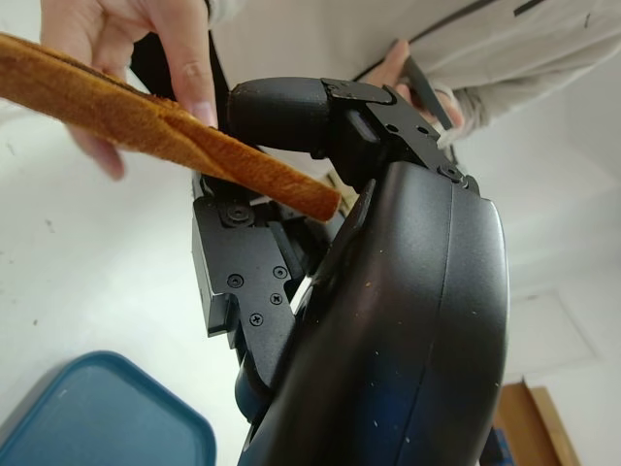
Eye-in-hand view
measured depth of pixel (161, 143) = 8.1 cm.
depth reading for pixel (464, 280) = 6.2 cm.
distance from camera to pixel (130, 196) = 33.3 cm.
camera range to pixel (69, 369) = 21.6 cm.
